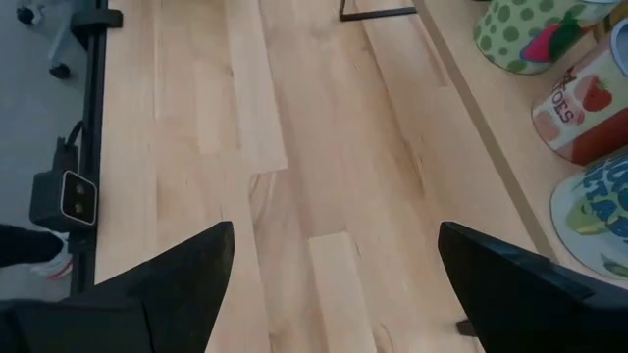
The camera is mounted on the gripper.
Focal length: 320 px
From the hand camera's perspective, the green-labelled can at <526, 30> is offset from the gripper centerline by 7.3 cm up.
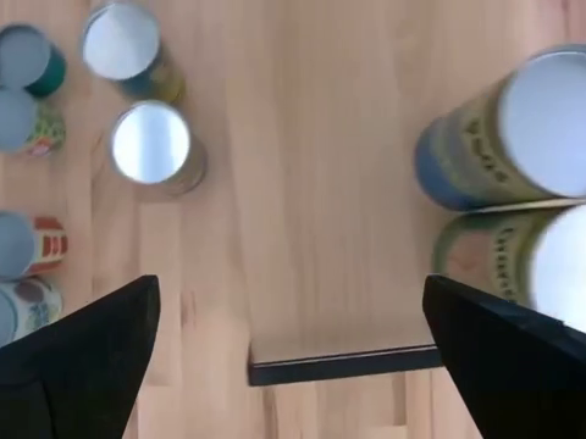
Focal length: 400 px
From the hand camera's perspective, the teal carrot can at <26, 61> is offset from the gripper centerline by 6.8 cm up.
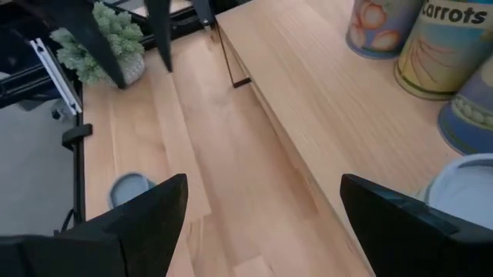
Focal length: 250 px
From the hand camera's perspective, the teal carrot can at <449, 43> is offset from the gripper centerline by 5.8 cm up.
